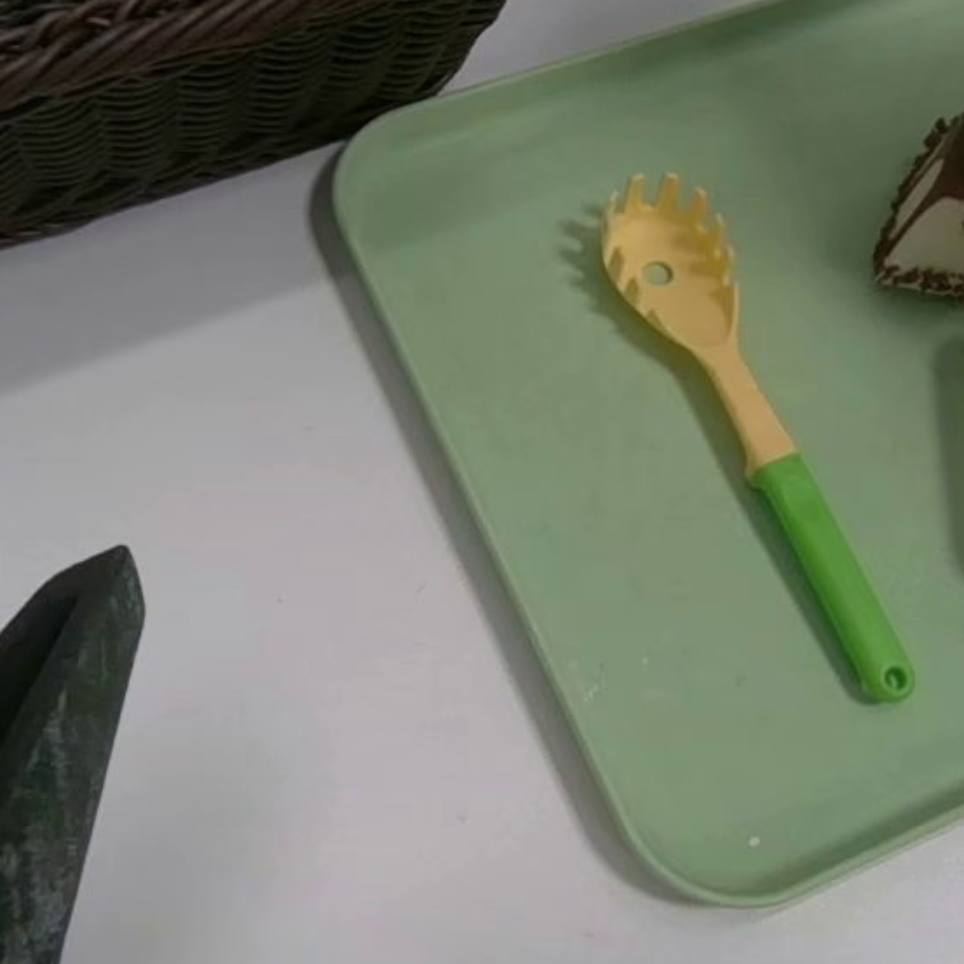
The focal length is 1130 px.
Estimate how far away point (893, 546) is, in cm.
33.1
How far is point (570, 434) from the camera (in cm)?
33.6
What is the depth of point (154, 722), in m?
0.30
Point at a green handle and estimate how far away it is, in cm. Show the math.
Pixel: (783, 480)
Endpoints: (771, 462), (901, 699)
Size in pixels = √((901 - 771)² + (699 - 462)²) = 270 px
Real size ≈ 7.6 cm
Depth = focal length · real size / size in pixels = 1130 · 7.6 / 270 = 31.8 cm
